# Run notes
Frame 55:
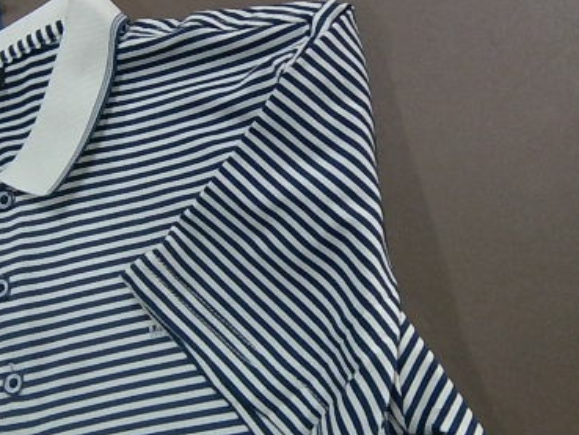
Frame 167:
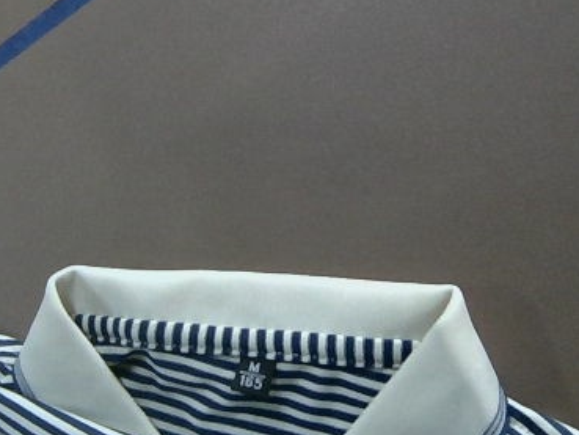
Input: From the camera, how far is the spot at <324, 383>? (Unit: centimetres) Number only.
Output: 26.8
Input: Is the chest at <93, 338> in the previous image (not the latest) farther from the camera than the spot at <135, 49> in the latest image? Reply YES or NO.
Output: YES
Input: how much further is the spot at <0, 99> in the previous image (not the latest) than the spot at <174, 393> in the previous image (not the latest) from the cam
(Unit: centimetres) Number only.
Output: 7.3
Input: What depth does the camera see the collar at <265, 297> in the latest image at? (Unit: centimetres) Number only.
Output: 27.4
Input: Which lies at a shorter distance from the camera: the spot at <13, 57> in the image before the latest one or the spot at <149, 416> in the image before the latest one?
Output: spot at <149, 416> in the image before the latest one
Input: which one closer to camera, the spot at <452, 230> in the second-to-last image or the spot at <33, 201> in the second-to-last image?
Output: spot at <452, 230> in the second-to-last image
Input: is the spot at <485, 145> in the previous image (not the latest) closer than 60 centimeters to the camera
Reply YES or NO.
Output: YES
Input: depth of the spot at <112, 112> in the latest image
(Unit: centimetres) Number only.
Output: 30.9
